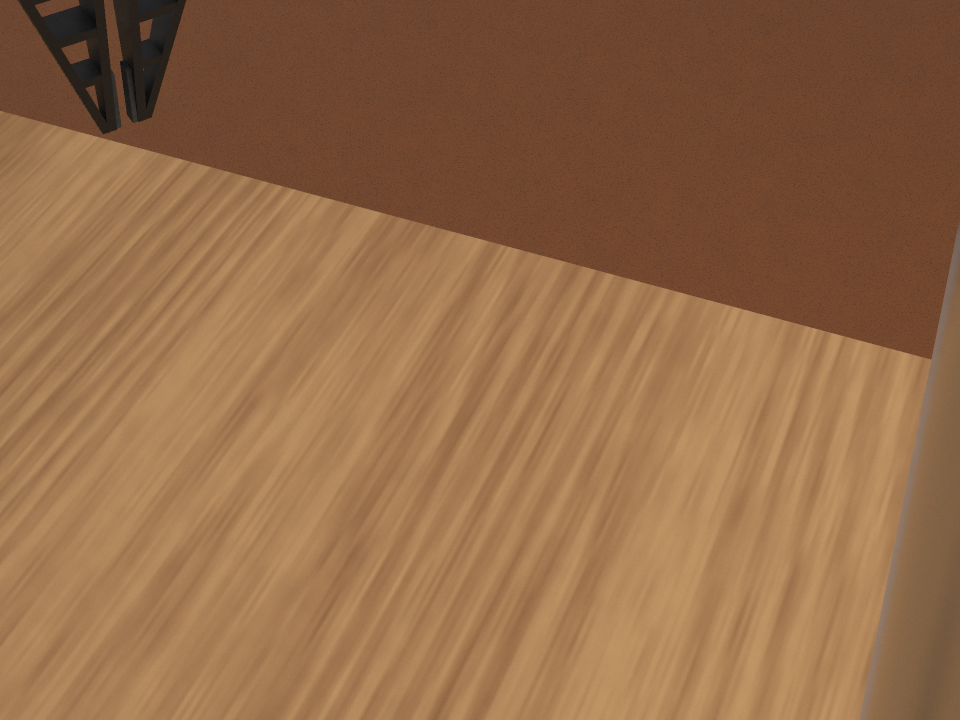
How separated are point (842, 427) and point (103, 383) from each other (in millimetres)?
345

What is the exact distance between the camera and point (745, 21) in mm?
2749

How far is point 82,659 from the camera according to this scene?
65.3 cm

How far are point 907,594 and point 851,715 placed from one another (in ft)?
1.741

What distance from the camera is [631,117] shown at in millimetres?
2530

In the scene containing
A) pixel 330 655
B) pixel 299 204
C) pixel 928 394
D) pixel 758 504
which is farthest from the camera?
pixel 299 204

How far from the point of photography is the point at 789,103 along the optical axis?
8.431 feet

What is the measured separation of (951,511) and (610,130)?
94.93 inches

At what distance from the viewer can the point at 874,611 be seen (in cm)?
68.1

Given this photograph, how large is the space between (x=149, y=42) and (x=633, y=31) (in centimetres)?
232.4

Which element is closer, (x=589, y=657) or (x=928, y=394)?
(x=928, y=394)

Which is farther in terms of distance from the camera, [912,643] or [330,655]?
[330,655]

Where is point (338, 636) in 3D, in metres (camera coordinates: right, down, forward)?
(-0.057, 0.112, 0.664)

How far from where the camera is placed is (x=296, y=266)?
837 millimetres

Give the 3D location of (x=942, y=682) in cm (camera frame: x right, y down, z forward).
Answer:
(3.7, 2.6, 13.3)

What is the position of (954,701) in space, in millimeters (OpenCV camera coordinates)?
(38, 27, 132)

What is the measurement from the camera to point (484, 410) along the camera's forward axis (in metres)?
0.763

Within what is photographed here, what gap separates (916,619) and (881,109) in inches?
99.76

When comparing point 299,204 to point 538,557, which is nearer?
point 538,557

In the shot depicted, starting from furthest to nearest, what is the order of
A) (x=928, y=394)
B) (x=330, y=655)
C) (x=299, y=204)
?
(x=299, y=204), (x=330, y=655), (x=928, y=394)

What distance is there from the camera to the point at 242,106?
2.526m

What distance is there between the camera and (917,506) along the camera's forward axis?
0.133 metres
